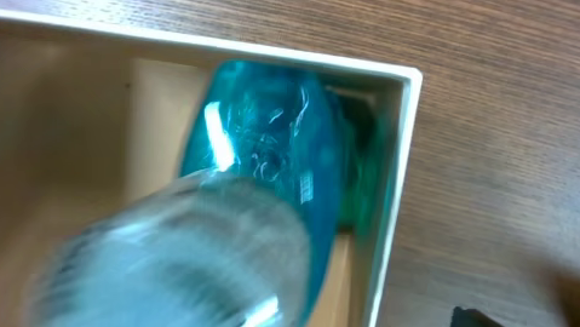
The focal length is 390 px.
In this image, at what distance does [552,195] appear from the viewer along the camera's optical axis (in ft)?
0.674

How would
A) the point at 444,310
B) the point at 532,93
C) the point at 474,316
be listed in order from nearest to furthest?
the point at 474,316 → the point at 532,93 → the point at 444,310

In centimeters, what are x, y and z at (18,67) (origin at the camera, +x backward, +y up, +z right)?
(-22.8, 5.3, -15.1)

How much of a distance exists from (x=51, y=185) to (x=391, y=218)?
0.686 ft

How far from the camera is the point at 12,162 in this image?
9.07 inches

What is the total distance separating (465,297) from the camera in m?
0.218

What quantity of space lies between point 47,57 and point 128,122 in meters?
0.057

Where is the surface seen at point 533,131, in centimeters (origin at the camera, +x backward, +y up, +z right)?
(-20.2, 1.7, 12.9)

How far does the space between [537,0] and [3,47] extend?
0.927 ft

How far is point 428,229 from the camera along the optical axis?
0.707 feet

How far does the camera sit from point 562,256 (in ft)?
0.686

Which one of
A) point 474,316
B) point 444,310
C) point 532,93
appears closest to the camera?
point 474,316

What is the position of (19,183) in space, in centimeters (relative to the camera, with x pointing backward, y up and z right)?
(-23.4, -1.2, -15.6)

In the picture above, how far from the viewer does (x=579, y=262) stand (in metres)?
0.208

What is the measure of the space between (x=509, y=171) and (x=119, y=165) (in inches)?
8.57

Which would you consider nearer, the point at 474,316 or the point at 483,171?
the point at 474,316

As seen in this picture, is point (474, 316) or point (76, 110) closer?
point (474, 316)

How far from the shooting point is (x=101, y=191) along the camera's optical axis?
0.233m

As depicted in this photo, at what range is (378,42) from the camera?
0.205m

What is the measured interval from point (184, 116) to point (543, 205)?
20.3 cm

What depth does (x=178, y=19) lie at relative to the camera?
8.48 inches

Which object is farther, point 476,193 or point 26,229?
point 26,229

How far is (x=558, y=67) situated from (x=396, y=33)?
0.085 m
